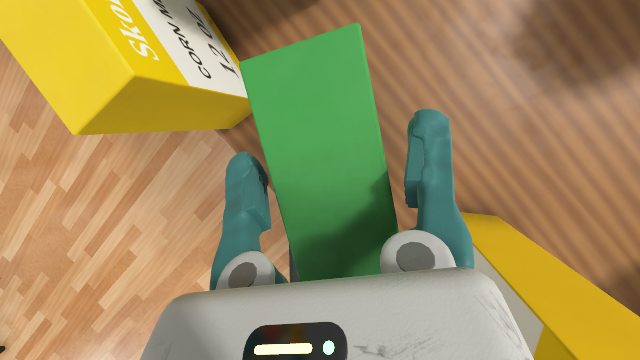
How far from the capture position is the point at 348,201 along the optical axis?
0.103 m

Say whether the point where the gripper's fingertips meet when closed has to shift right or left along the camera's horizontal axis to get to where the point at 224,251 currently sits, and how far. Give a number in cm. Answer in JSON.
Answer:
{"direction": "left", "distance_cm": 3.9}

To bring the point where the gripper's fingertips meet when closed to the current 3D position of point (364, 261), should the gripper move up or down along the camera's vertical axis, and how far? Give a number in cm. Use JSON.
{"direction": "down", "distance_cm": 5.2}

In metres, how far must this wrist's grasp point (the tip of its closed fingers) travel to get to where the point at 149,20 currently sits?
0.132

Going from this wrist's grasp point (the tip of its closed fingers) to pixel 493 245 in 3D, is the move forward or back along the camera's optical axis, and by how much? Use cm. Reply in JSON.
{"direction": "forward", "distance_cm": 5.2}

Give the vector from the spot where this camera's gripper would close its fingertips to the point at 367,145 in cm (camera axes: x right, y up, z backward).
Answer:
(1.3, -0.2, 2.6)

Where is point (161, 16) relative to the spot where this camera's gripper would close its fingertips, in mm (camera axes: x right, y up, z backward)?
(-107, 90, -34)

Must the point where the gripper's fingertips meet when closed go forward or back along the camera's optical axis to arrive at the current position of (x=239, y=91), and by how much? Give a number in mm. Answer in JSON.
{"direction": "forward", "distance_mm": 81}

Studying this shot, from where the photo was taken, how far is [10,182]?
1.372 meters

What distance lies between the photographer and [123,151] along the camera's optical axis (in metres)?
1.189

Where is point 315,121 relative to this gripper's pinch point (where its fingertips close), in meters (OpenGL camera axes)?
(-0.007, 0.008, 0.024)

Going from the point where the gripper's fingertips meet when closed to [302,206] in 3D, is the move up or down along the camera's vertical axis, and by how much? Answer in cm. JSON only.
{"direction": "down", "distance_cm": 2.7}

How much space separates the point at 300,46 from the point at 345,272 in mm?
97

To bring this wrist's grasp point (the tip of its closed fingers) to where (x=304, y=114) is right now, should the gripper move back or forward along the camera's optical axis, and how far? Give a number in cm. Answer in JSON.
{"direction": "back", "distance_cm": 2.4}

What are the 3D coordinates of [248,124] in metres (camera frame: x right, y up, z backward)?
(-0.077, 0.059, -0.260)

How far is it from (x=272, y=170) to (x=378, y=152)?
45mm

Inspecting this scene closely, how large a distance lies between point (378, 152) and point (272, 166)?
45mm

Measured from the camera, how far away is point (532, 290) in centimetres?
12.7

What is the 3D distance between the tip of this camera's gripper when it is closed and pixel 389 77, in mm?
143

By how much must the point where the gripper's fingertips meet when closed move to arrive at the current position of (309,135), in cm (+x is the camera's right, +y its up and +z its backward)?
(-1.0, 0.3, 2.3)
